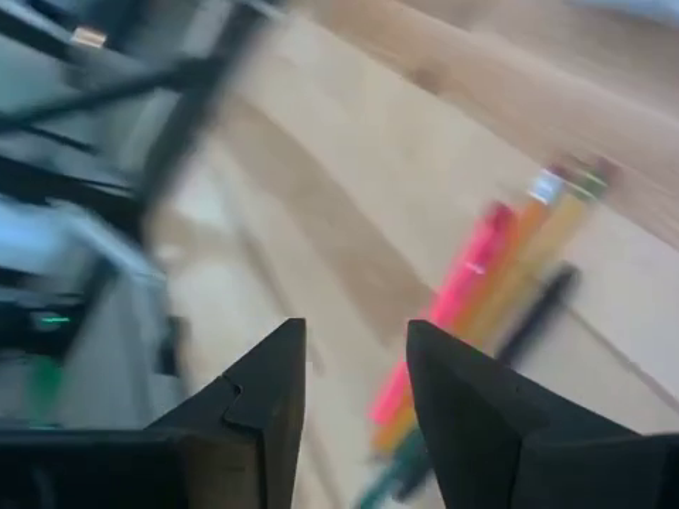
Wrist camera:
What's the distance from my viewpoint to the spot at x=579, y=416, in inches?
Maybe 2.5 in.
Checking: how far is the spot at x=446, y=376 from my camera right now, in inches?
Depth: 3.2 in.
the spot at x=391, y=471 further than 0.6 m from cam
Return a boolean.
false
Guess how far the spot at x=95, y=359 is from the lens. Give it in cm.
60.6 cm, roughly.
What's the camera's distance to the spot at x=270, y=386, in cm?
It's about 7.0 cm away.
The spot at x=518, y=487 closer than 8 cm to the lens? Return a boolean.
true
